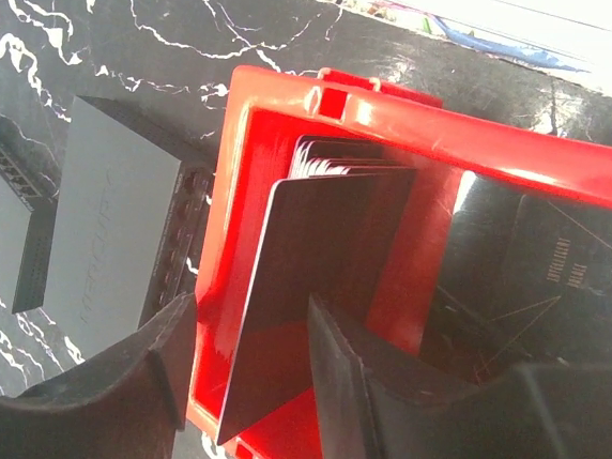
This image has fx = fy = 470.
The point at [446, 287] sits 0.182 m from the camera.
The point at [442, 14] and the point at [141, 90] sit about 0.168 m from each other.
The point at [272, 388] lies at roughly 0.145 m from the camera.
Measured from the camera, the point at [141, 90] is 0.267 m away.
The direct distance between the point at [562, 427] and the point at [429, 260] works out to 0.152 m.
